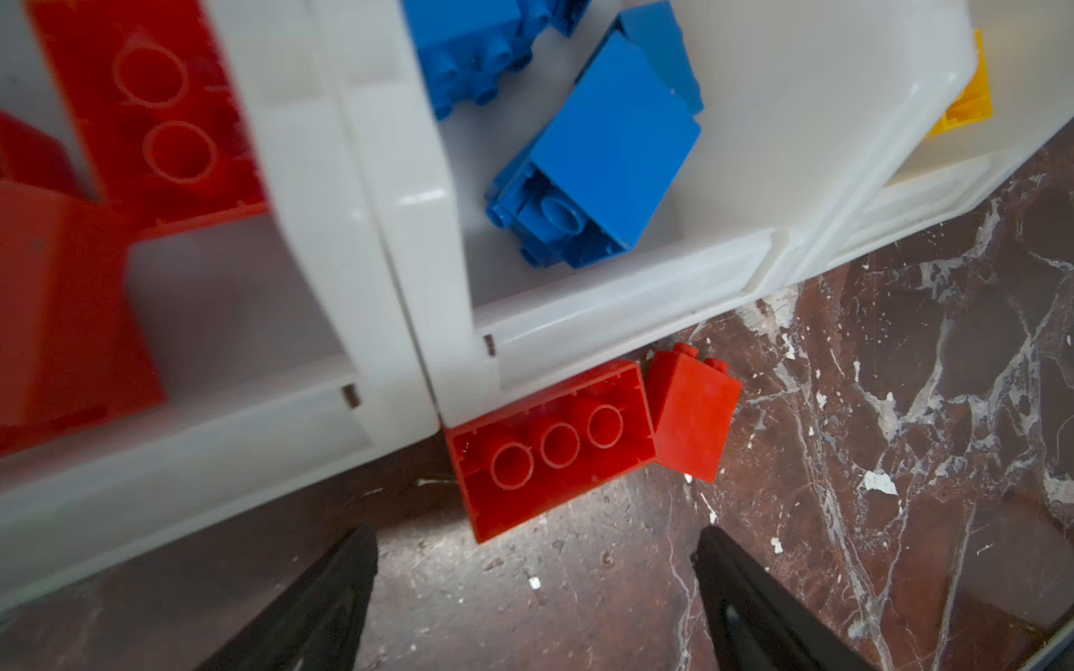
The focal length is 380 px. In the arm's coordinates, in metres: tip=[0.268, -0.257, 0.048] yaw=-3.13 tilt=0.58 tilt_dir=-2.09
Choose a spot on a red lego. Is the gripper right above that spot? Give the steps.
Red lego: pixel (546, 448)
Spot straight below the gripper: (514, 521)
Gap right in the image: about 0.011 m
Gap up in the image: about 0.018 m
Image right, in the arm's axes = (cos(yaw), sin(yaw)) = (cos(-3.13), sin(-3.13)) = (-1.000, -0.012)
Image up, in the arm's axes = (-sin(yaw), cos(yaw)) = (0.012, -1.000)
Move = gap right * image right + gap up * image up = 0.011 * (-1.000, -0.012) + 0.018 * (0.012, -1.000) = (-0.011, -0.018) m
Goal = tip + move = (0.268, -0.257) + (-0.011, -0.018) = (0.257, -0.275) m
Distance to move = sqrt((-0.011)^2 + (-0.018)^2) = 0.021 m
Lined up (within 0.02 m)? 0.021 >= 0.02, so no
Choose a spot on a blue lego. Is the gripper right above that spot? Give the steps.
Blue lego: pixel (576, 194)
Spot straight below the gripper: (514, 521)
Gap right in the image: about 0.006 m
Gap up in the image: about 0.081 m
Image right, in the arm's axes = (cos(yaw), sin(yaw)) = (cos(-3.13), sin(-3.13)) = (-1.000, -0.012)
Image up, in the arm's axes = (-sin(yaw), cos(yaw)) = (0.012, -1.000)
Move = gap right * image right + gap up * image up = 0.006 * (-1.000, -0.012) + 0.081 * (0.012, -1.000) = (-0.005, -0.081) m
Goal = tip + move = (0.268, -0.257) + (-0.005, -0.081) = (0.263, -0.338) m
Distance to move = sqrt((-0.005)^2 + (-0.081)^2) = 0.081 m
Lined up (within 0.02 m)? 0.081 >= 0.02, so no
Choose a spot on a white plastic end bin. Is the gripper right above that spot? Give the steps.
White plastic end bin: pixel (259, 427)
Spot straight below the gripper: (514, 521)
Gap right in the image: about -0.058 m
Gap up in the image: about 0.034 m
Image right, in the arm's axes = (cos(yaw), sin(yaw)) = (cos(-3.13), sin(-3.13)) = (-1.000, -0.012)
Image up, in the arm's axes = (-sin(yaw), cos(yaw)) = (0.012, -1.000)
Move = gap right * image right + gap up * image up = -0.058 * (-1.000, -0.012) + 0.034 * (0.012, -1.000) = (0.058, -0.033) m
Goal = tip + move = (0.268, -0.257) + (0.058, -0.033) = (0.326, -0.290) m
Distance to move = sqrt(0.058^2 + (-0.033)^2) = 0.067 m
Lined up (within 0.02 m)? 0.067 >= 0.02, so no
